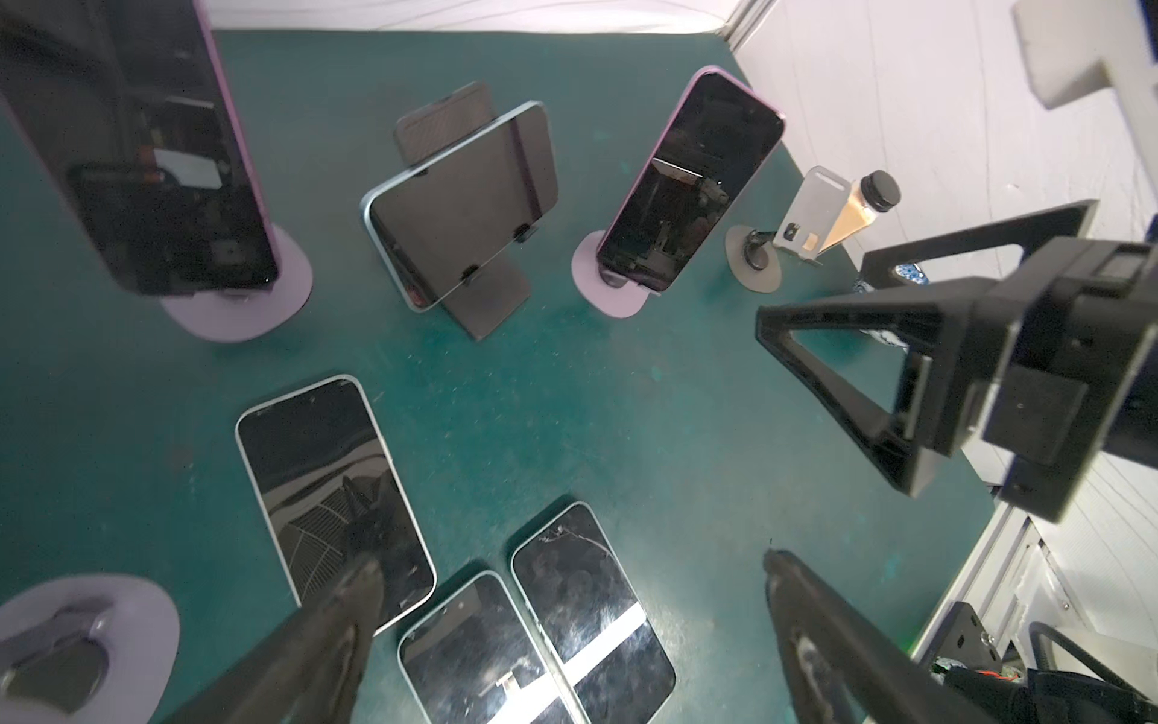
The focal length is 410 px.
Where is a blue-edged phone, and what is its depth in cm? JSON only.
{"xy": [460, 207], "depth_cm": 24.9}
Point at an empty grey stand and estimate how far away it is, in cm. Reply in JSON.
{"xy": [809, 213], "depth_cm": 41.3}
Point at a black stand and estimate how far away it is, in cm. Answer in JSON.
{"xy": [495, 303], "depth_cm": 33.6}
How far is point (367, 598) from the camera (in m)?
0.089
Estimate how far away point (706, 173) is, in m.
0.284
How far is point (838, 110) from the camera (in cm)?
56.9
